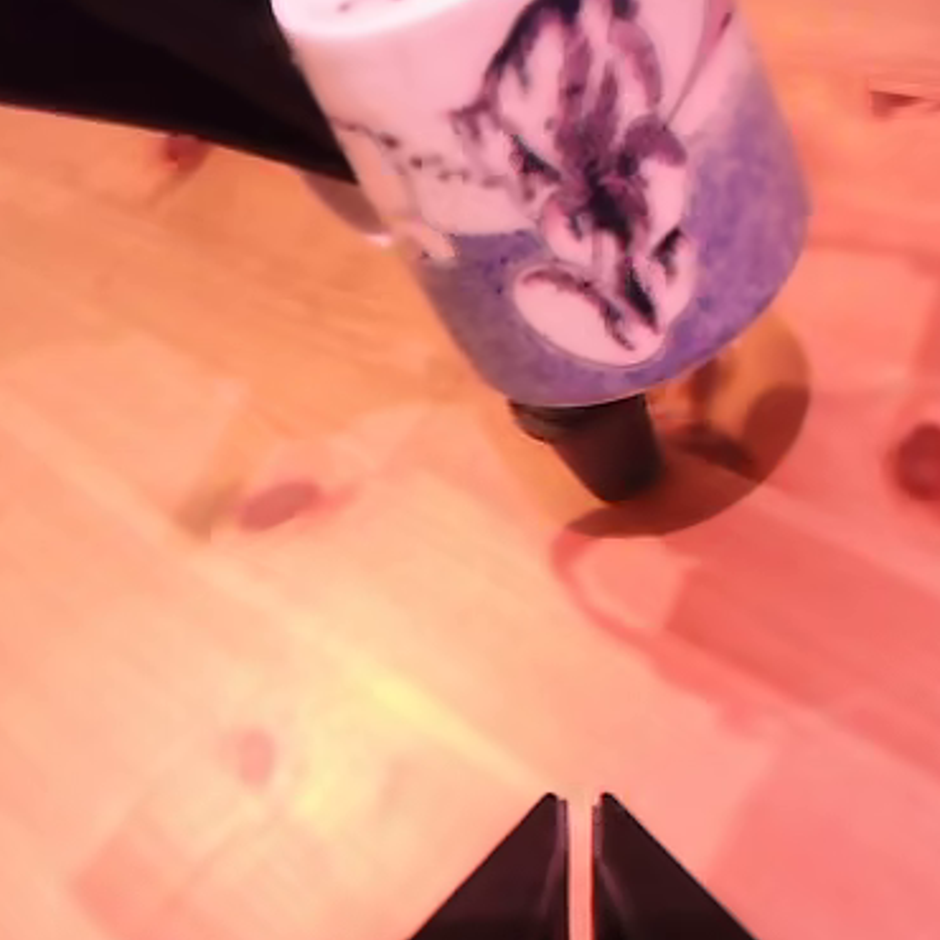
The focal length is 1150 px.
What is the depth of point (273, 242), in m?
0.433
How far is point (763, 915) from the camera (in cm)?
23.8
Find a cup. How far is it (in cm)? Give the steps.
Position in the image: (570, 148)
Opposite edges: (382, 219), (752, 45)
Apparent span = sqrt((752 - 382)**2 + (219 - 45)**2) = 409 px
Physical span ~ 7.2 cm
Depth = focal length * physical span / apparent span = 1150 * 7.2 / 409 = 20.2 cm
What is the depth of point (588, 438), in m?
0.275
